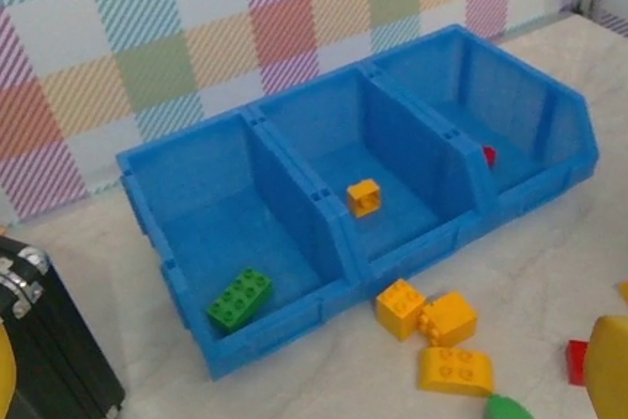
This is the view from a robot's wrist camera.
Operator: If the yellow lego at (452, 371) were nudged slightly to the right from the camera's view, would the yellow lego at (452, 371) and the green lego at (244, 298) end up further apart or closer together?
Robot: Further apart
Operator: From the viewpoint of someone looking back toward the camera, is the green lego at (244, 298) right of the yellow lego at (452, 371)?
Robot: Yes
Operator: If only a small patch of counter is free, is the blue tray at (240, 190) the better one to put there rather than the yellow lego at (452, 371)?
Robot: No
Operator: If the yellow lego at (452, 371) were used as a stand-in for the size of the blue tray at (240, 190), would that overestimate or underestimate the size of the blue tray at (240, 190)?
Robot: Underestimate
